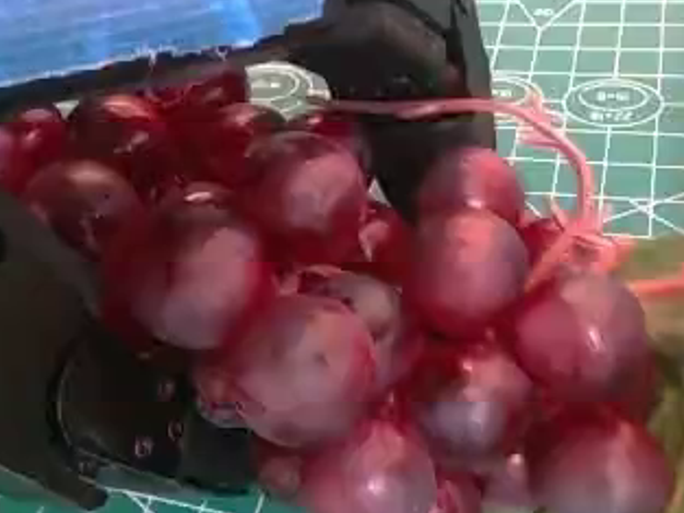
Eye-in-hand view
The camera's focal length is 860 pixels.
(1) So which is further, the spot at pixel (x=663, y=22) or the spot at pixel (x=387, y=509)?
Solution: spot at pixel (x=663, y=22)
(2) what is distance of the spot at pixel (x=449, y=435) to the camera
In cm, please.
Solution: 10.6
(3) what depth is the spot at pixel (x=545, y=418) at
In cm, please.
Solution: 11.2
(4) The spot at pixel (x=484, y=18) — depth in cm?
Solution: 21.7
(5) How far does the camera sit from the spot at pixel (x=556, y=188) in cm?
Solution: 17.3
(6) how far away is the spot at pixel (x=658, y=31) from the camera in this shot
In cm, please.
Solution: 20.1
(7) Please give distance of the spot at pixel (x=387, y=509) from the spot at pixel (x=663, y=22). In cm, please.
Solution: 15.1
